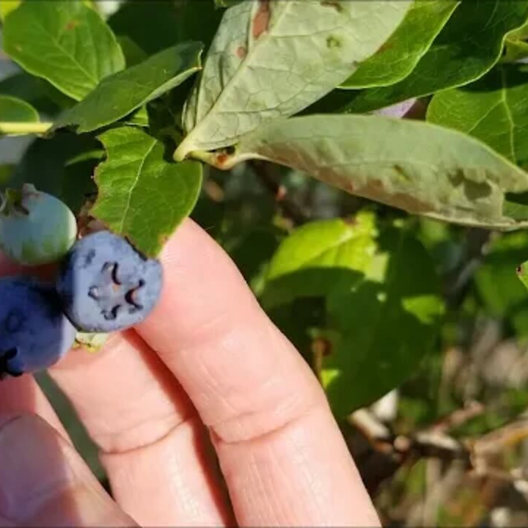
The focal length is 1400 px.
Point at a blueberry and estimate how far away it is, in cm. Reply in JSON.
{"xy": [108, 283], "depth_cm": 21.1}
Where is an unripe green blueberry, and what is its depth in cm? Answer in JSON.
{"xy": [34, 226], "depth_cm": 21.3}
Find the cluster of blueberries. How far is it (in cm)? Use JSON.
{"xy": [64, 303], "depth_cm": 21.9}
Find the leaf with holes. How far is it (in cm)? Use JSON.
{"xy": [400, 166], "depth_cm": 18.9}
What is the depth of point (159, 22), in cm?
27.0
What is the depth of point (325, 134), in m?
0.192
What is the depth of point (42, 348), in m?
0.222
